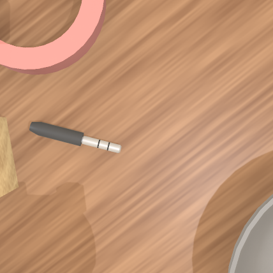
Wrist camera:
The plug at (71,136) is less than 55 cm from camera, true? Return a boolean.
true
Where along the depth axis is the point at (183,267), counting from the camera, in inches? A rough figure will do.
11 in
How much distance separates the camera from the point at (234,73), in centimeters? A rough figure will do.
27 cm
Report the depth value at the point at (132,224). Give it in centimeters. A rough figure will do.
27 cm
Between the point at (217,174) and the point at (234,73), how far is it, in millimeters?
77 mm
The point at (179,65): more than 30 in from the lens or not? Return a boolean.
false
